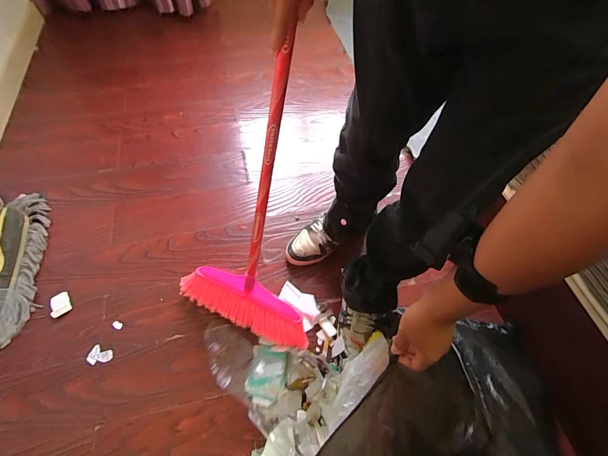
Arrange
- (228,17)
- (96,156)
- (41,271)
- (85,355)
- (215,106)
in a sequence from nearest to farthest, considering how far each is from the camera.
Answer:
1. (85,355)
2. (41,271)
3. (96,156)
4. (215,106)
5. (228,17)

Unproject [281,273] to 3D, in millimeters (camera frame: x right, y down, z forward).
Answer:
(-62, 124, 860)

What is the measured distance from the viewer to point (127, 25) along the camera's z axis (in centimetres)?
143.6

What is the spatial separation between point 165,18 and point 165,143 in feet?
2.65

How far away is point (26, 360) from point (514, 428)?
101.8cm

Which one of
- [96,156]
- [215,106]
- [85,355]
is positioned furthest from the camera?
[215,106]

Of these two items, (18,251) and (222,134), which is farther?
(222,134)

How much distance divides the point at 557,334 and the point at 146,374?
0.90 meters

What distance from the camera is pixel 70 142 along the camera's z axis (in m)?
1.07

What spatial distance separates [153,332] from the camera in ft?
2.47

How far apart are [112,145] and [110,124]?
121mm

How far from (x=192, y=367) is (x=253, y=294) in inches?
8.95

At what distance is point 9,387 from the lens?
686 millimetres

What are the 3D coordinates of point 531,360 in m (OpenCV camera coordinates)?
(0.507, 0.296, 0.705)

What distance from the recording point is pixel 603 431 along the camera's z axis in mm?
609

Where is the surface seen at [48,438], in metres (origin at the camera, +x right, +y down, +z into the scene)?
(-0.521, 0.431, 0.645)

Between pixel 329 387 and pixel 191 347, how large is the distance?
335mm

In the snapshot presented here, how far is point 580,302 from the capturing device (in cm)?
62.0

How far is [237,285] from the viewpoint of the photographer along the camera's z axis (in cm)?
71.1

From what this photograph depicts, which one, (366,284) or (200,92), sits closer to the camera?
(366,284)

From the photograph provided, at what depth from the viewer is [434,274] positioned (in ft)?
2.69

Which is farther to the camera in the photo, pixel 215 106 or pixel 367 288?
pixel 215 106

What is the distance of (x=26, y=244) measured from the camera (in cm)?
83.9
